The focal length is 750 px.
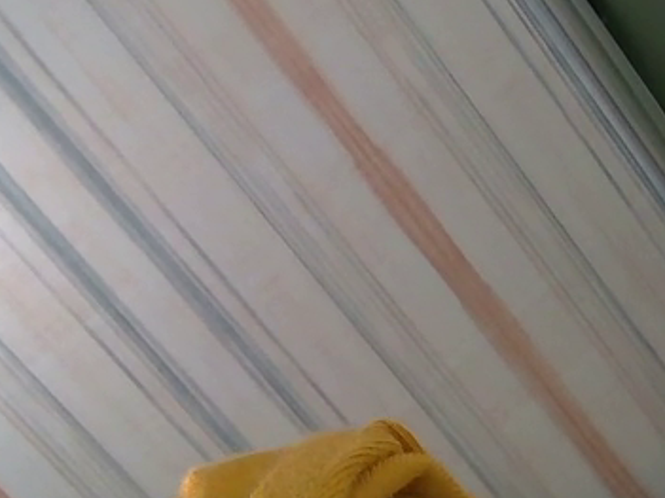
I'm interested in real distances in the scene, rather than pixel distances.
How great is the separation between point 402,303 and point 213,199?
0.228m

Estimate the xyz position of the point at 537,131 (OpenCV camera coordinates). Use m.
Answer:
(0.214, -0.124, 0.794)

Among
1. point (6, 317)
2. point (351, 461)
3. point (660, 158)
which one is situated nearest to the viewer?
point (351, 461)

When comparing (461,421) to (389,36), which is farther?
(461,421)

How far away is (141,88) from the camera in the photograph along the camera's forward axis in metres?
0.713

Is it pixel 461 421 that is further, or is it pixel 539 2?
pixel 461 421

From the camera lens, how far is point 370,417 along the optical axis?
0.812 m

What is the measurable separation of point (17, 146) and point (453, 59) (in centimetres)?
44.3

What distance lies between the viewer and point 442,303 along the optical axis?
0.807 m

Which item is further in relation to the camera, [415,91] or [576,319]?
[576,319]

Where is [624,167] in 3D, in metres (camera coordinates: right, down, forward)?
(0.312, -0.088, 0.815)

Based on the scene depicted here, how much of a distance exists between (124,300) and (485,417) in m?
0.411

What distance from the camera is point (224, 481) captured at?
0.086m

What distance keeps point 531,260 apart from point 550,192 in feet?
0.248

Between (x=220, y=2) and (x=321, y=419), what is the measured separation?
0.441m

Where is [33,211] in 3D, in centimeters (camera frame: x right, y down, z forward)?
(-29.3, -3.7, 71.3)

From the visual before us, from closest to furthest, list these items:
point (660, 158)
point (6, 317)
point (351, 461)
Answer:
1. point (351, 461)
2. point (6, 317)
3. point (660, 158)

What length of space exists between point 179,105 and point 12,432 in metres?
0.374

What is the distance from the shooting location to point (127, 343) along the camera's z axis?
752 millimetres

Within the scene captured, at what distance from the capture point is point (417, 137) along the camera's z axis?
2.538ft

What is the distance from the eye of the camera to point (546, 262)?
819 millimetres

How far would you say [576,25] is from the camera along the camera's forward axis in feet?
2.499

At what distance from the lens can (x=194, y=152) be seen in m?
0.733
